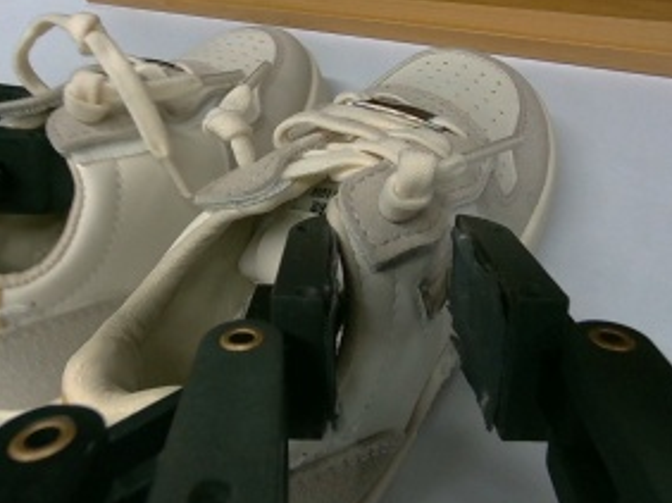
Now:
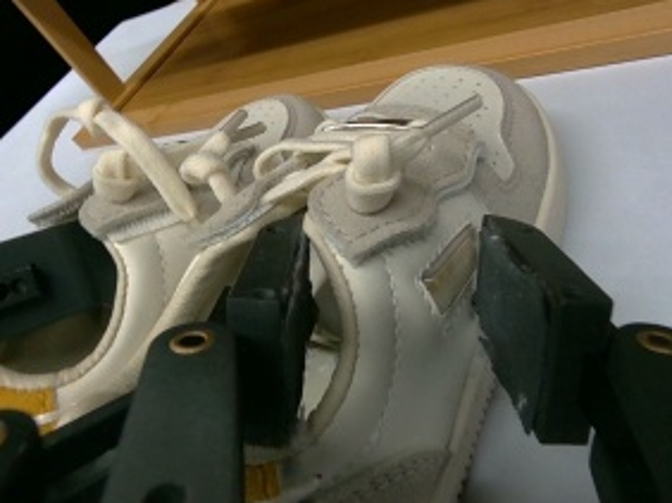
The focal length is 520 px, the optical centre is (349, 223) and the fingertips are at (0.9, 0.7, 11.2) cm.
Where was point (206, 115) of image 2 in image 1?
[225, 5]
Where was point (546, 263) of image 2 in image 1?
[510, 262]
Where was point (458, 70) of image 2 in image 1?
[482, 61]
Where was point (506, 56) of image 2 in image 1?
[540, 35]
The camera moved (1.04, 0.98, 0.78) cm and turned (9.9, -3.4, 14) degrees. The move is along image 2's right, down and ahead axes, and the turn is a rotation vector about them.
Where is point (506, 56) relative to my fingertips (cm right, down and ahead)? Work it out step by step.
In image 1: (540, 35)
Lens distortion: small
Corrected for the turn = (540, 35) rotated by (-9.9, 3.4, -14) degrees = (525, 86)
Parallax in y = 86 - 56 = 30 px
Pixels from centre = 86 - 223 = -137 px
Depth = (focal length * move down - pixels from centre * move ahead) / parallax = (520 * 0.98 - (-137) * 0.78) / 30 = (509.6 - (-106.86)) / 30 = 616.46 / 30 = 20.5 cm
Right of the camera = (x - centre x) * depth / focal length = (506 - 349) * 20.5 / 520 = 6.2 cm
Down from the camera = (y - centre y) * depth / focal length = (56 - 223) * 20.5 / 520 = -6.6 cm
Offset = (right, down, depth) - fingertips = (6.2, -6.6, 20.5) - (0.9, 0.7, 11.2) = (5.3, -7.3, 9.3) cm
If I closed now, would that point be between the fingertips? no
